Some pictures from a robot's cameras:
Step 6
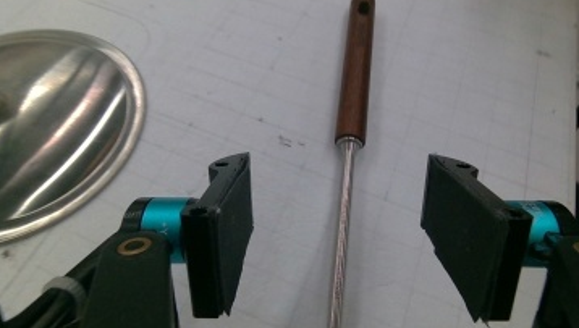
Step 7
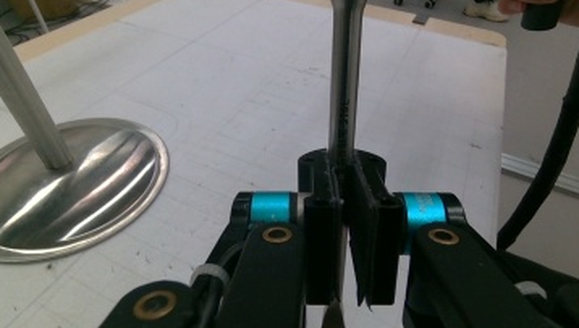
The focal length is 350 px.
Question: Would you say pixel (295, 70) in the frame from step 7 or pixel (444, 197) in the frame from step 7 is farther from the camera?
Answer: pixel (295, 70) in the frame from step 7

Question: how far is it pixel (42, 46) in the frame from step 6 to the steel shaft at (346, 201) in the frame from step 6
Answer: 21.4 centimeters

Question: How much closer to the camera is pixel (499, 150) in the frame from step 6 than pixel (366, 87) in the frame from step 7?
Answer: 18.4 centimeters

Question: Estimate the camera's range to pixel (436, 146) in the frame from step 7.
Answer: 31.6 centimeters

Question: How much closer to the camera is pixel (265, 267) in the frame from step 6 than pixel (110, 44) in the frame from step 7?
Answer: 27.3 centimeters

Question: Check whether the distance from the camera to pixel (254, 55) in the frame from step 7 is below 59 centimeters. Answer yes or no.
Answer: yes

